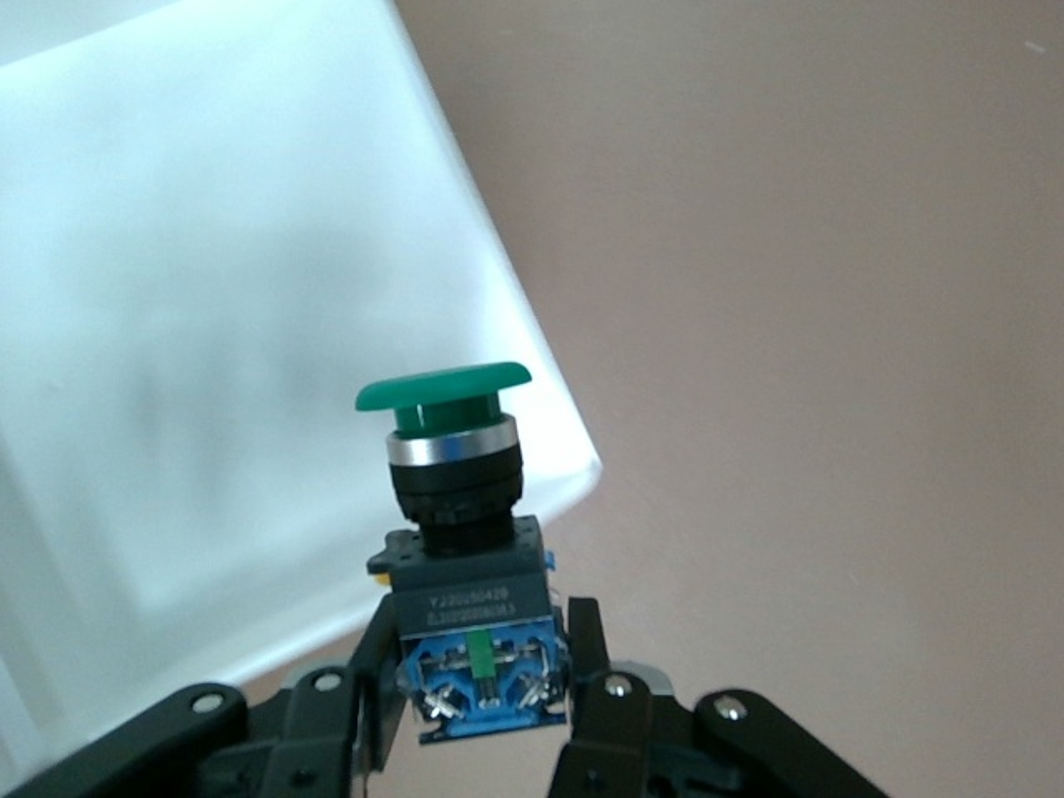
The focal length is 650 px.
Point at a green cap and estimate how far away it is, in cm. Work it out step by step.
Location: (443, 391)
Edge pixels: (440, 372), (449, 431)
Span in the image = sqrt((449 - 440)^2 + (431 - 372)^2) = 60 px
Physical span ≈ 1.3 cm
Depth = focal length * physical span / span in the image = 650 * 1.3 / 60 = 14.1 cm
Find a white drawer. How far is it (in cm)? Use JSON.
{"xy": [200, 316], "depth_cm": 27.3}
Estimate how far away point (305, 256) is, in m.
0.278
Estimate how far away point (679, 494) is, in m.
0.350
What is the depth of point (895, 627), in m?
0.362
